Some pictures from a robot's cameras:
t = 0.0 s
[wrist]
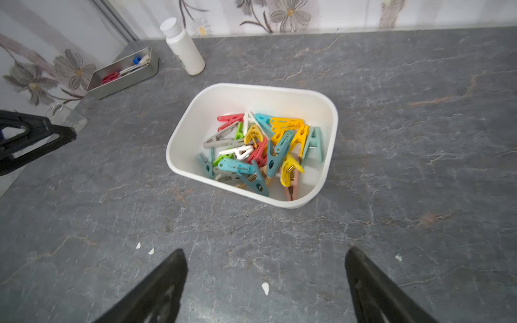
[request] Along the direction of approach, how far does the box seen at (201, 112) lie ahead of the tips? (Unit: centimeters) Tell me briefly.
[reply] 26.8cm or so.
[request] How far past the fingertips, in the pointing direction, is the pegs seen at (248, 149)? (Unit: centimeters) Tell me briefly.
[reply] About 20.7cm.
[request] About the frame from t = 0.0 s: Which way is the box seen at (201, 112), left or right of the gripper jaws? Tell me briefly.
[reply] Left for the box seen at (201, 112).
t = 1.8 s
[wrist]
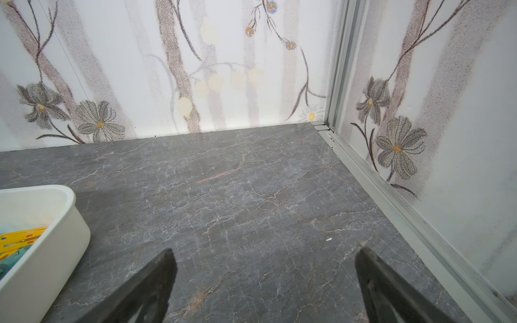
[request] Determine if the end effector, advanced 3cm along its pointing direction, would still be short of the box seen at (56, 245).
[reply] yes
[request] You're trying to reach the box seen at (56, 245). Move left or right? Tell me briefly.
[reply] Easy: left.
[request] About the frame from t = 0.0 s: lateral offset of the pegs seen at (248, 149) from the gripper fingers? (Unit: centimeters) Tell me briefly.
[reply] 2.3cm to the left.
